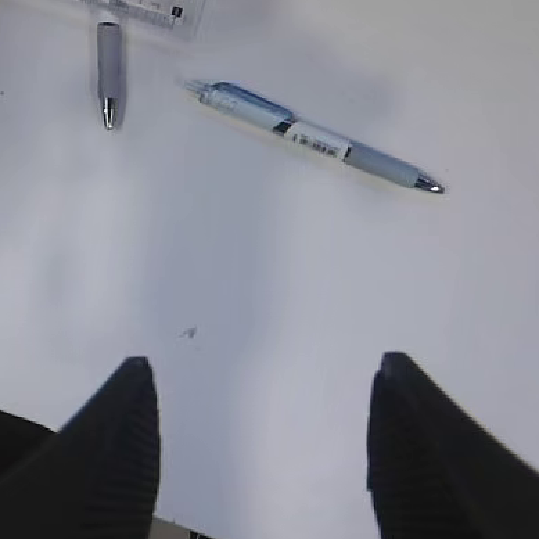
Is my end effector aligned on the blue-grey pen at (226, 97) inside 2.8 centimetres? Yes
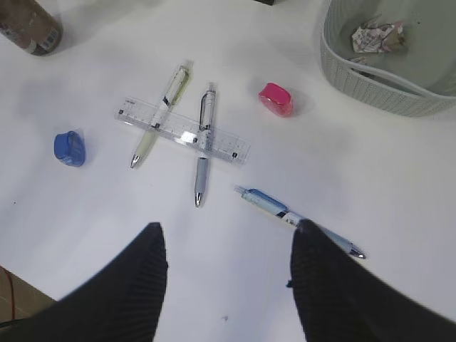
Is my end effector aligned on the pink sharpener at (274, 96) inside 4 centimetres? No
